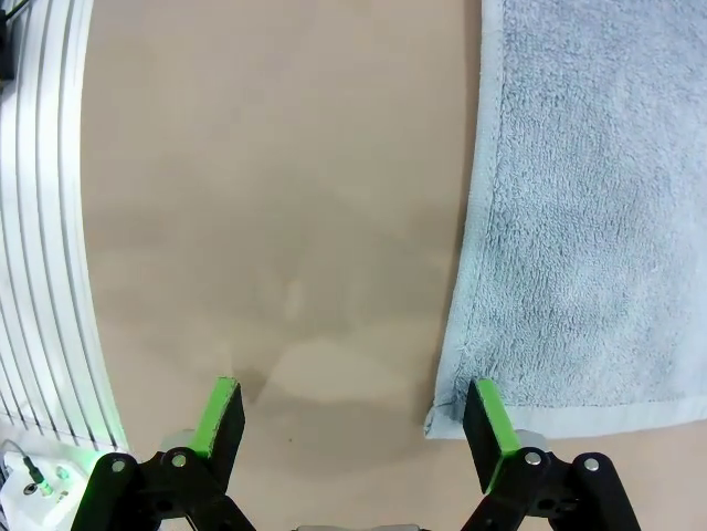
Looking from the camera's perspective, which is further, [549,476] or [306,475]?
[306,475]

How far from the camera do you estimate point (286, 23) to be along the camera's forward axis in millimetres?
112

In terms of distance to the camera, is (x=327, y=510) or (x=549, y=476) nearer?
(x=549, y=476)

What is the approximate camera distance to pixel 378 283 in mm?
134

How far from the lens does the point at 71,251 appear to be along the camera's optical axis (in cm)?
27.7

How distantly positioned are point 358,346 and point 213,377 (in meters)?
0.06

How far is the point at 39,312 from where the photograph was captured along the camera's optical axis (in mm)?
295

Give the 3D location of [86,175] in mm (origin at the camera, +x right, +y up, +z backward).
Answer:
(-102, 37, -125)

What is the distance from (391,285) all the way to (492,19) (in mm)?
98

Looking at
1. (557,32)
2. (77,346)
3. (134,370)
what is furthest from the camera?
(77,346)

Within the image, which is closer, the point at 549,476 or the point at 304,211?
the point at 549,476

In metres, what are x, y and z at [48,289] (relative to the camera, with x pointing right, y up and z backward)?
(-0.279, -0.015, -0.288)

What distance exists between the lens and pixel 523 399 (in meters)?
0.15

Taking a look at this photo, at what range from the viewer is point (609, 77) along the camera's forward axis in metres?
0.11

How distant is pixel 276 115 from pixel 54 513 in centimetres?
44.4

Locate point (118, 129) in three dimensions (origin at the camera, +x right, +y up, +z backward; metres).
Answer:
(-0.086, 0.052, -0.121)

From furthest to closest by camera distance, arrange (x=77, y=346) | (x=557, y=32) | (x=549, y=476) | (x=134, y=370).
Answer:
(x=77, y=346) > (x=134, y=370) > (x=557, y=32) > (x=549, y=476)

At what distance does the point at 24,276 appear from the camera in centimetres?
28.6

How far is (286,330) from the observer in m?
0.14

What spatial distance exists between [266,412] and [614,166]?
162mm

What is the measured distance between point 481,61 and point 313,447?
6.20 inches

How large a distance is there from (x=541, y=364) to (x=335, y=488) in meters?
0.10

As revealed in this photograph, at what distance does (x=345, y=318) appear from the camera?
138 millimetres
